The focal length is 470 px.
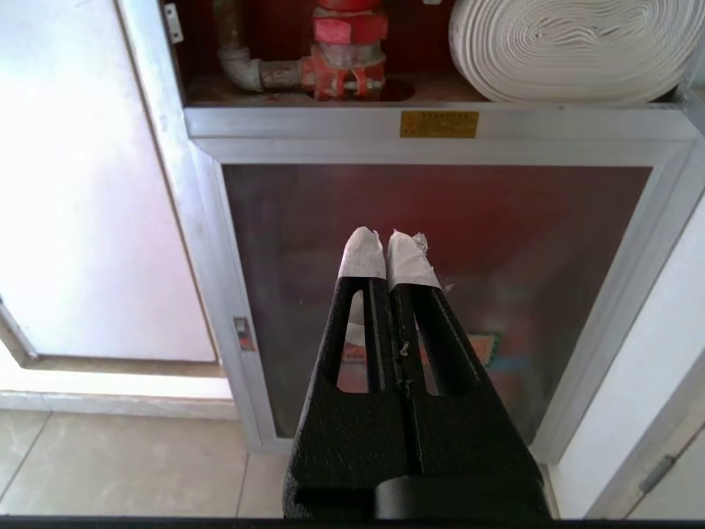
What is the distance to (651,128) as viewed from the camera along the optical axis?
563mm

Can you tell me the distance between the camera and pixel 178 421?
4.418 feet

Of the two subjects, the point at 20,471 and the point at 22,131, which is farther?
the point at 20,471

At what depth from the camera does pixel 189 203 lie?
26.30 inches

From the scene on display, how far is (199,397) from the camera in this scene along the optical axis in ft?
4.24

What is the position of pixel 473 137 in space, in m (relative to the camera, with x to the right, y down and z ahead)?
(0.146, -0.154, 0.584)

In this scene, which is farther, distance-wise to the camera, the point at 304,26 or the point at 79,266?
the point at 79,266

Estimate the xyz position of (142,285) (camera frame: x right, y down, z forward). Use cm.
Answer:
(-47.8, 4.7, 107.4)

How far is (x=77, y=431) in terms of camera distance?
4.308 feet

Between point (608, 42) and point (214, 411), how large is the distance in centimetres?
122.5

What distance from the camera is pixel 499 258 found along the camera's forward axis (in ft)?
2.32

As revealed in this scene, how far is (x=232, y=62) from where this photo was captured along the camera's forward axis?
0.61m

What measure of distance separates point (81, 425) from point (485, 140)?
4.390ft

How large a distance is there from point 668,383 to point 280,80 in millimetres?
679

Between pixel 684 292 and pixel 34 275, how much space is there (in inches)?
49.28

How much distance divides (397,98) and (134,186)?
22.45 inches

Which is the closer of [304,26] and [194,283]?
[304,26]

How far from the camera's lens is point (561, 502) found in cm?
105.1

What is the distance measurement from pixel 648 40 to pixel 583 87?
7.6 centimetres

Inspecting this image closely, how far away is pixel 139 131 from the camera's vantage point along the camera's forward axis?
836 mm

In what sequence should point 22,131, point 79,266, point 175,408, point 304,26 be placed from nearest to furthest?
point 304,26 → point 22,131 → point 79,266 → point 175,408

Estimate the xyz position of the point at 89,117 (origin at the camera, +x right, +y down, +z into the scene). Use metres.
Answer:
(-0.461, -0.257, 0.820)

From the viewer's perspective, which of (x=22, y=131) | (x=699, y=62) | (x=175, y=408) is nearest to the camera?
(x=699, y=62)
